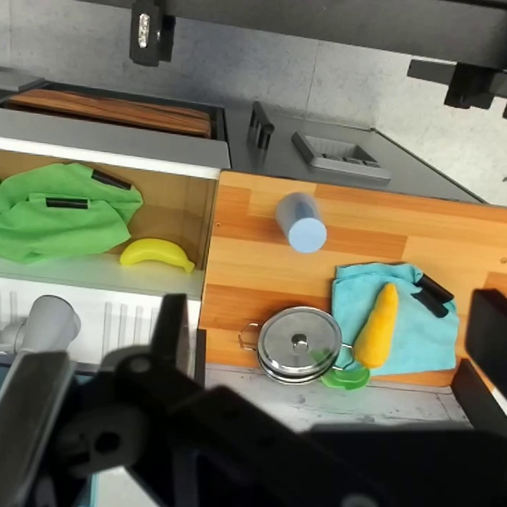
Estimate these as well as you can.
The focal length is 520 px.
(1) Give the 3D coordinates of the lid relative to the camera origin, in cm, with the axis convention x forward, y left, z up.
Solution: (61.8, -6.3, -9.3)
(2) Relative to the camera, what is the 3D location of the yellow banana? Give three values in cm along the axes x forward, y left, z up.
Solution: (66.6, 11.3, 0.3)
